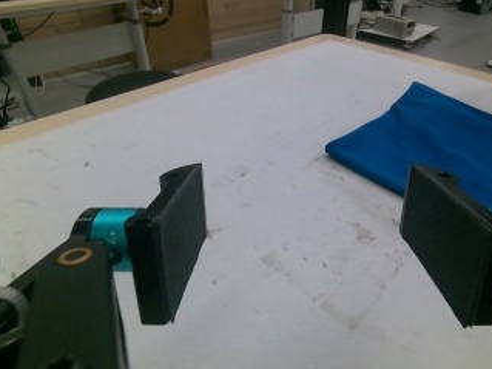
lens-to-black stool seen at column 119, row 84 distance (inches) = 42.1
